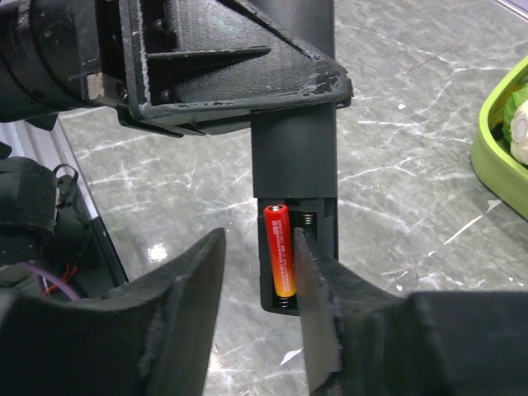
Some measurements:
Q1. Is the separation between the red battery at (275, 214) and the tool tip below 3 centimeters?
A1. Yep

